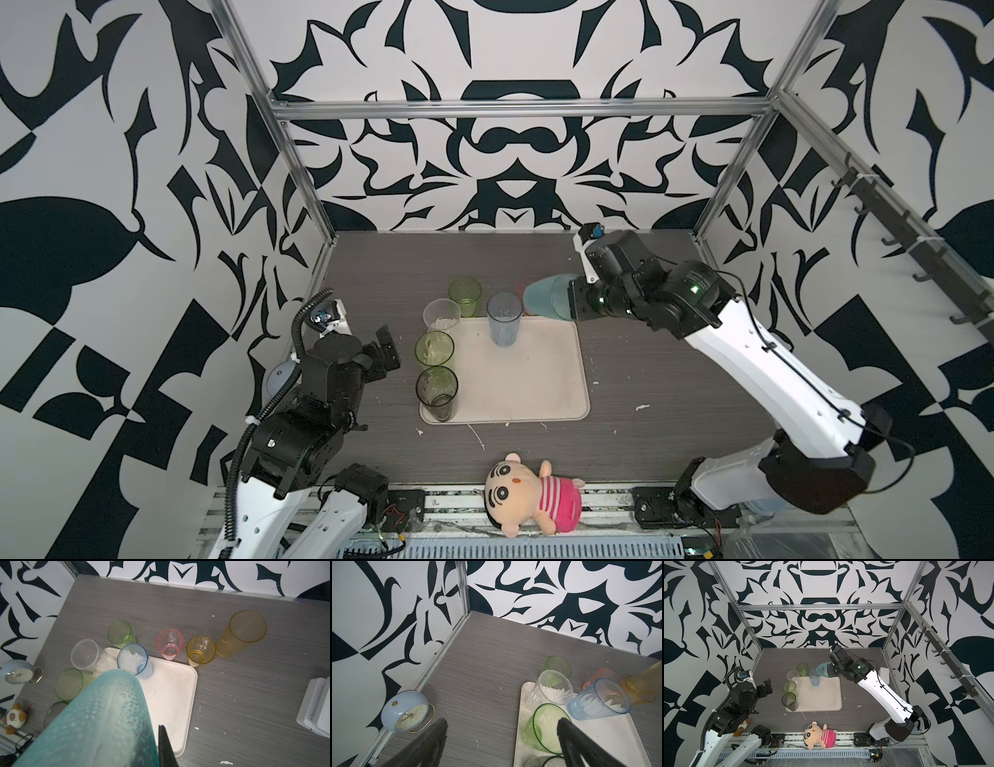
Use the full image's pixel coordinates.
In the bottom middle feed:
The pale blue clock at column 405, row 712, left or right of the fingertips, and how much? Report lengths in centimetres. 20.9 centimetres to the left
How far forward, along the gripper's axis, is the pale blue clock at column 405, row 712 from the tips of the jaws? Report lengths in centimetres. 11.5 centimetres
